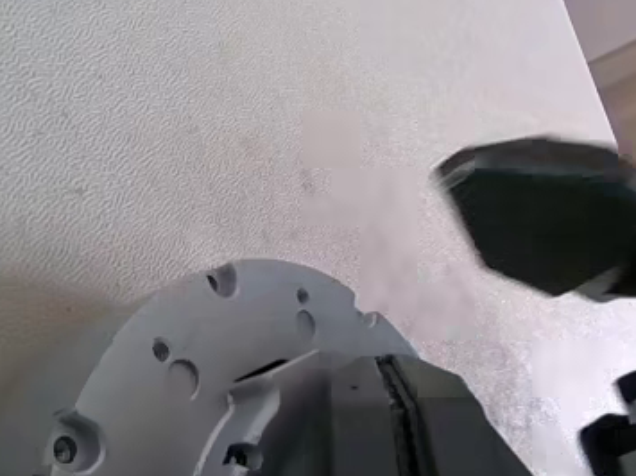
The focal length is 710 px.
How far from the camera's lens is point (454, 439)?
0.232 ft

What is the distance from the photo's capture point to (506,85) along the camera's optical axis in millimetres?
351

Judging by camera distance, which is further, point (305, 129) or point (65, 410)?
point (305, 129)

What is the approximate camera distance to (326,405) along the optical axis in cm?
8.4

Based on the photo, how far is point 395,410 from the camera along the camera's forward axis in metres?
0.080

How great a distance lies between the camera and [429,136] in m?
0.256

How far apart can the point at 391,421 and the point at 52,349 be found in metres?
0.056

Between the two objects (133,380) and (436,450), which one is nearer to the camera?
(436,450)

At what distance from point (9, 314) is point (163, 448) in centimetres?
3.6

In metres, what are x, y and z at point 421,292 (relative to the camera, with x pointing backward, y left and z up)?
(-0.216, -0.031, -0.017)

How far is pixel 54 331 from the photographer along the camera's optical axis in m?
0.112

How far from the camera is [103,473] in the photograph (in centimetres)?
8.2

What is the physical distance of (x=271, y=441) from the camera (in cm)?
9.2

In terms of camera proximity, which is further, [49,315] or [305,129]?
[305,129]

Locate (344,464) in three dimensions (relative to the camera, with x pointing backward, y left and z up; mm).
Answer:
(-68, -3, -22)

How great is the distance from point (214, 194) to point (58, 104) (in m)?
0.039

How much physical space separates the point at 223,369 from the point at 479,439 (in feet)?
0.138
